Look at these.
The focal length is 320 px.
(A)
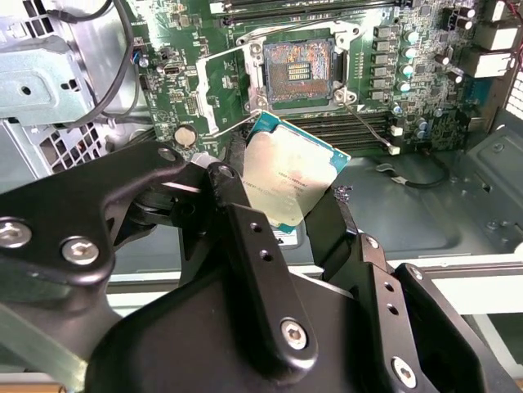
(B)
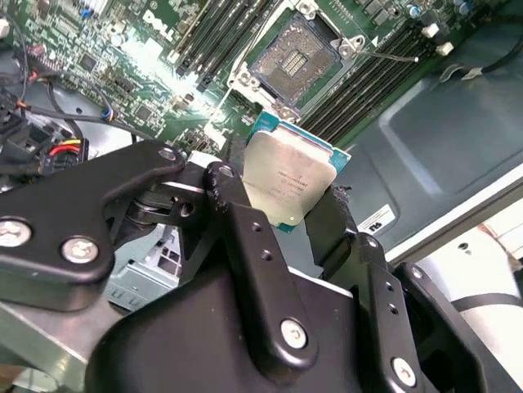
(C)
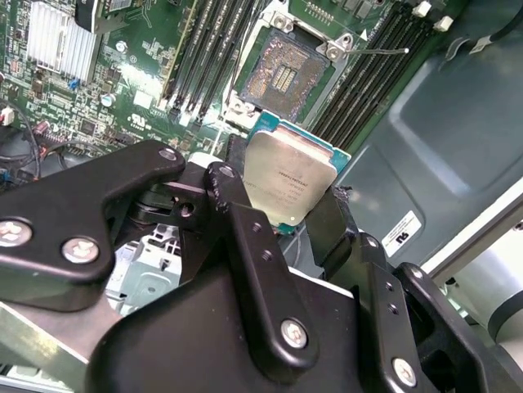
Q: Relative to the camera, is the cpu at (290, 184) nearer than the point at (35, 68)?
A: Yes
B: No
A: A
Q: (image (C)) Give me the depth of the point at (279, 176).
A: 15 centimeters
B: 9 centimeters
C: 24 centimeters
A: A
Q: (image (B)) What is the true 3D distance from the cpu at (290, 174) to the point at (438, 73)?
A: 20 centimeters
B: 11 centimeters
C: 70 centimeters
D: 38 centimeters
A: A
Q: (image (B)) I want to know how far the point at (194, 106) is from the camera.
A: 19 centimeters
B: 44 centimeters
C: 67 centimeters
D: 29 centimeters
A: D
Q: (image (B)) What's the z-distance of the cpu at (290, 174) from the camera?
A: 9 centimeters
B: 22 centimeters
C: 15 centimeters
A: C
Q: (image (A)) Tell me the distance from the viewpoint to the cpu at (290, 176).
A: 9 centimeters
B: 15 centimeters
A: B
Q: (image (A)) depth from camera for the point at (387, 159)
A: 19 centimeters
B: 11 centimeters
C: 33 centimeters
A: C
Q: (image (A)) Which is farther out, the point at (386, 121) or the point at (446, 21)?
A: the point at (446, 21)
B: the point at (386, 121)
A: B
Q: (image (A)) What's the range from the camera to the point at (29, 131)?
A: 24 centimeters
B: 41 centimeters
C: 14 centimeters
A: A
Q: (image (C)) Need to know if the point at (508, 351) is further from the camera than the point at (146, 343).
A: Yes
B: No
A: A
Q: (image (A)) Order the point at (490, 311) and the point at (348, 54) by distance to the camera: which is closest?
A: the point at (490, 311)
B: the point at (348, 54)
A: A
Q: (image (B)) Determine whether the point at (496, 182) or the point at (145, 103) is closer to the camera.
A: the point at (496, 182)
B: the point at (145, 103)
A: A
